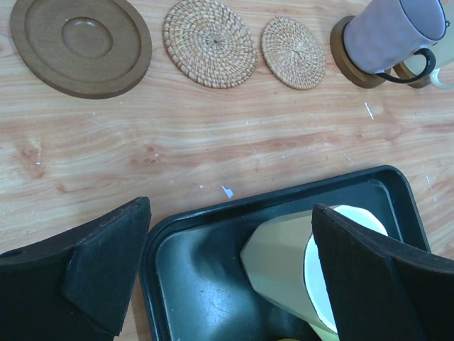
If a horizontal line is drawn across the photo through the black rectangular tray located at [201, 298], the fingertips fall above it.
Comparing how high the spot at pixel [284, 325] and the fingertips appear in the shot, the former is lower.
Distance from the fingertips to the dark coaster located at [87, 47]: 203 mm.
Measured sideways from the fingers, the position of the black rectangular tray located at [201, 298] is 26 mm left.
